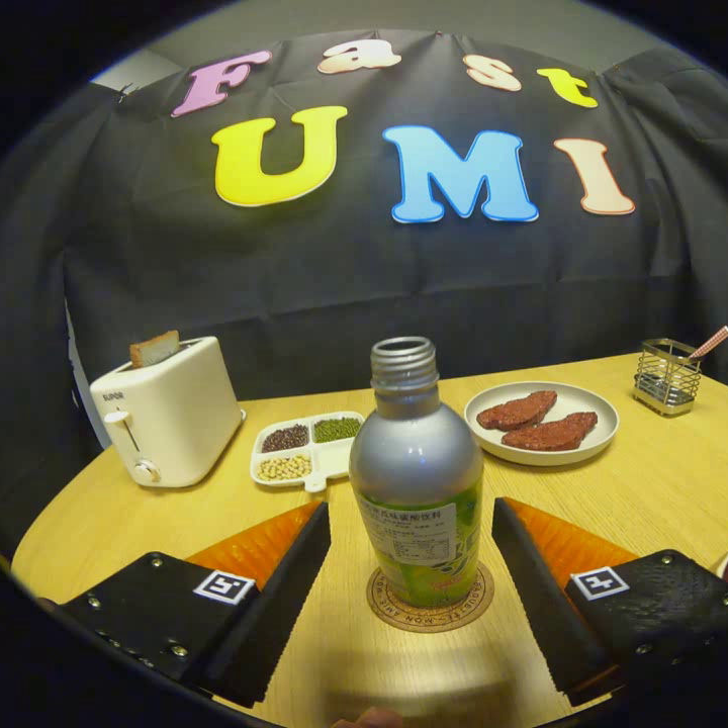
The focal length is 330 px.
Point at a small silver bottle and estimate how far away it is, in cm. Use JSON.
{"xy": [418, 456], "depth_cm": 11.1}
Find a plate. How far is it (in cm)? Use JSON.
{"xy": [575, 400], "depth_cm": 42.0}
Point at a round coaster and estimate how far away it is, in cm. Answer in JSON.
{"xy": [408, 618], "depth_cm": 15.0}
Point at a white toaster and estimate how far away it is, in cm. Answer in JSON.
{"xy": [171, 411], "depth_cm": 27.7}
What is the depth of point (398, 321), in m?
0.64
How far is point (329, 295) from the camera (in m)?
0.60
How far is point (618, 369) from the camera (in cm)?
54.7
